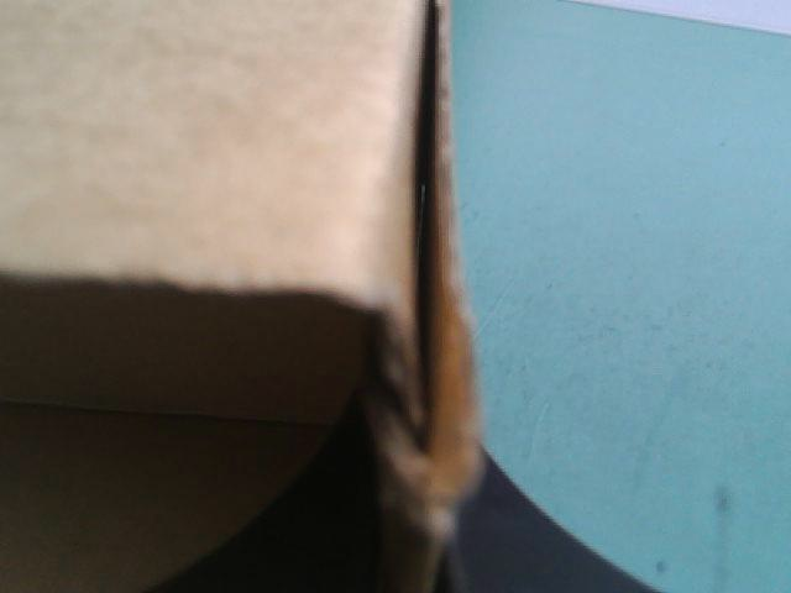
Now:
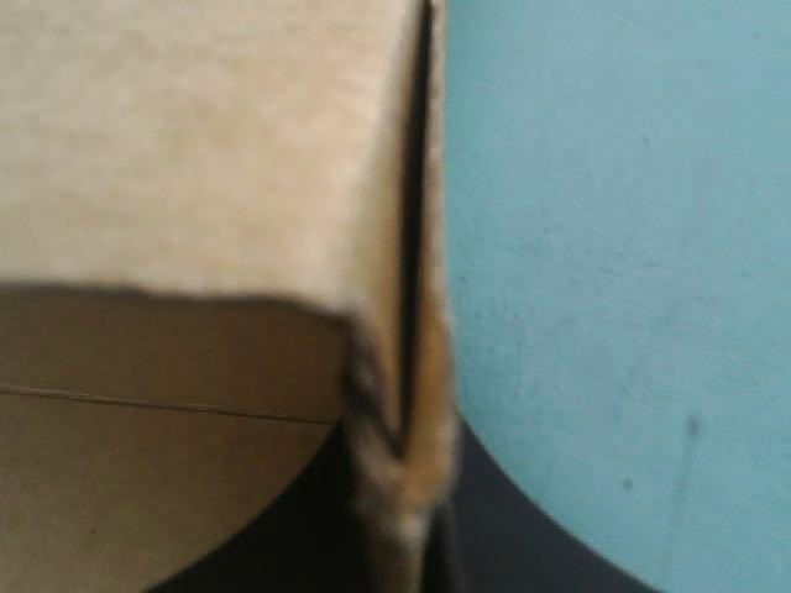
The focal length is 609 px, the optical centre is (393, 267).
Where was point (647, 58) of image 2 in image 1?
[632, 152]
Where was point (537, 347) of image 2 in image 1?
[544, 402]
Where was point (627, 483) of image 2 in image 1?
[658, 564]
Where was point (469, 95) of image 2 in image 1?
[466, 161]
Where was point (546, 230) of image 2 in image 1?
[549, 286]
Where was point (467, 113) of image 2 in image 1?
[465, 175]
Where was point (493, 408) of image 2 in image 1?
[498, 466]
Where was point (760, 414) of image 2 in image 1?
[790, 489]
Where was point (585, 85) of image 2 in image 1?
[577, 166]
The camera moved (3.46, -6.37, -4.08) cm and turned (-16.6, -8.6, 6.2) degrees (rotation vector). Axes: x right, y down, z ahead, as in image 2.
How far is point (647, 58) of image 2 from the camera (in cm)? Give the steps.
Match in image 1: (632, 152)
Lens distortion: small
With the camera's turn undone = (632, 152) rotated by (16.6, 8.6, -6.2) degrees = (754, -103)
Parallax in y = -103 - 58 = -161 px
Pixels from centre = -103 - 267 = -370 px
Depth = (focal length * move down - pixels from centre * move ahead) / parallax = (609 * (-6.37) - (-370) * (-4.08)) / (-161) = (-3879.33 - 1509.6) / (-161) = -5388.93 / (-161) = 33.5 cm
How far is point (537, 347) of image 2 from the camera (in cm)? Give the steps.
Match in image 1: (544, 402)
Lens distortion: small
With the camera's turn undone = (544, 402) rotated by (16.6, 8.6, -6.2) degrees = (647, 203)
Parallax in y = 203 - 347 = -144 px
Pixels from centre = 203 - 267 = -64 px
Depth = (focal length * move down - pixels from centre * move ahead) / parallax = (609 * (-6.37) - (-64) * (-4.08)) / (-144) = (-3879.33 - 261.12) / (-144) = -4140.45 / (-144) = 28.8 cm
